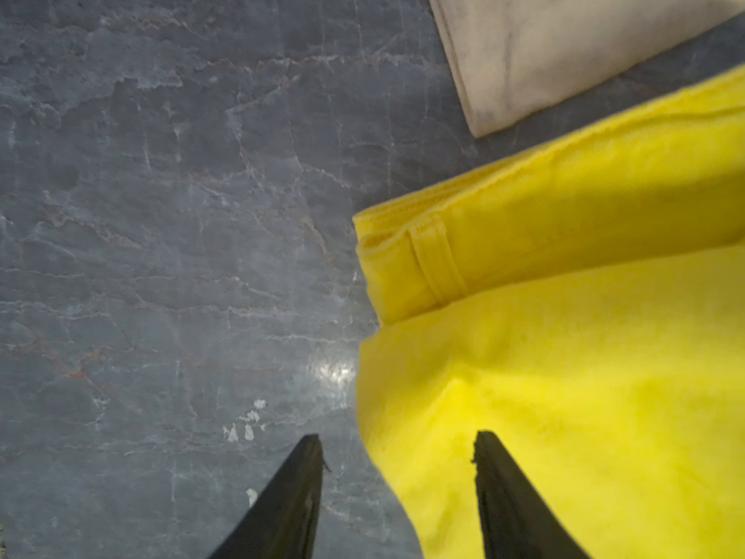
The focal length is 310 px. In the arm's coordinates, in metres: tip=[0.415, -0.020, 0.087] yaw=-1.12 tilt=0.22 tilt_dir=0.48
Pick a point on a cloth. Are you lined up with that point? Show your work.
Cloth: at (528, 51)
Where the gripper would land: (390, 340)
Gap right in the image ≈ 0.055 m
Gap up in the image ≈ 0.123 m
Image right, in the arm's axes = (cos(yaw), sin(yaw)) = (cos(-1.12), sin(-1.12)) = (0.436, -0.900)
Image up, in the arm's axes = (-sin(yaw), cos(yaw)) = (0.900, 0.436)
Move = gap right × image right + gap up × image up = 0.055 × (0.436, -0.900) + 0.123 × (0.900, 0.436) = (0.135, 0.004) m
Target = tip + move = (0.415, -0.020) + (0.135, 0.004) = (0.550, -0.016) m
Length of the move = √(0.135² + 0.004²) = 0.135 m
Lined up (within 0.02 m)? 0.135 ≥ 0.02, so no
